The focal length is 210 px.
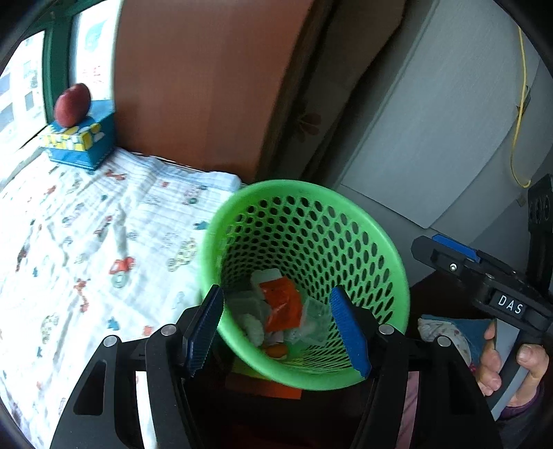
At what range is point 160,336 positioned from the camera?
66 mm

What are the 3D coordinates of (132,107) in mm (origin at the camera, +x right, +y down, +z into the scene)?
(-246, -219, 252)

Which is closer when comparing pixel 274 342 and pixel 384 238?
pixel 384 238

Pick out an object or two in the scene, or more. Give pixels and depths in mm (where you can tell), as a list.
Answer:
- ball (254, 328): 328 mm
- green perforated waste basket (380, 242): 299 mm
- blue tissue box (83, 142)
- white printed sheet (86, 242)
- red apple (73, 104)

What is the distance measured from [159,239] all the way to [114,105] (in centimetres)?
28.0

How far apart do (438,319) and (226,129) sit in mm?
829

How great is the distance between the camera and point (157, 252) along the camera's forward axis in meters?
0.233

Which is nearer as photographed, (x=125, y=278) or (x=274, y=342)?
(x=125, y=278)

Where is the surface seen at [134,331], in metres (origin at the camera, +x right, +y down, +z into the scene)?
(-0.149, 0.102, 0.170)

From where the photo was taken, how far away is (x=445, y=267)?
0.111m

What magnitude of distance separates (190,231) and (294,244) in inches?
7.85

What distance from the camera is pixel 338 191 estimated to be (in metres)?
0.595

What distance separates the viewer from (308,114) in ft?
1.685

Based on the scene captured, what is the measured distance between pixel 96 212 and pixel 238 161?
0.246 metres

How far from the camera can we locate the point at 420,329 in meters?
0.600

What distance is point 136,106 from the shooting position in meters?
0.251

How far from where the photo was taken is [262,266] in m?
0.431

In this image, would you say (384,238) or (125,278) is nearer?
(125,278)
